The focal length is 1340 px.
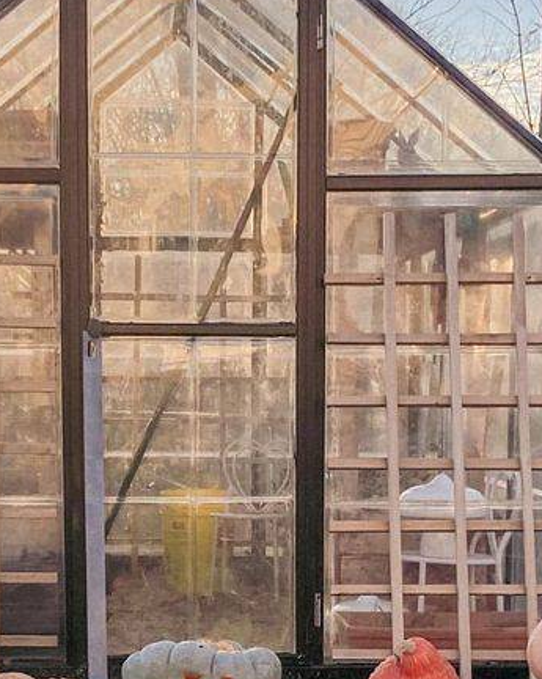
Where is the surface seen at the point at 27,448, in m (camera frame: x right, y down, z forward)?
(-0.98, 0.44, 5.33)

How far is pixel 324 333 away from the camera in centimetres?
536

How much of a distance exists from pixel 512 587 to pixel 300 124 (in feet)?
6.56

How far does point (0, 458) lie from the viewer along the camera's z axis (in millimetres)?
5367

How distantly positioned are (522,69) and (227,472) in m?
8.47

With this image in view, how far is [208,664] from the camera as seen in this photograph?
12.9 ft

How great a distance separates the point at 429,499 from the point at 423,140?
1.45 metres

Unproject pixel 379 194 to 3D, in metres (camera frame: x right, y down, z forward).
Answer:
(0.43, -0.58, 5.43)

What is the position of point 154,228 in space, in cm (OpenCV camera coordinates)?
(-49, -46, 565)

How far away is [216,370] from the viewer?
544 centimetres

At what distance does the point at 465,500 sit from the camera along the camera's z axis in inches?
209

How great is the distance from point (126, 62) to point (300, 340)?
146cm

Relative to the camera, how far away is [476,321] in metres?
5.57

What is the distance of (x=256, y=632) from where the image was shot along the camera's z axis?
548cm

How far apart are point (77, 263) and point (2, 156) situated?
54 centimetres

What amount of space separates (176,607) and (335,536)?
2.37 ft

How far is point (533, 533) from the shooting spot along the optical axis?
520cm

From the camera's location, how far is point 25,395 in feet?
17.7
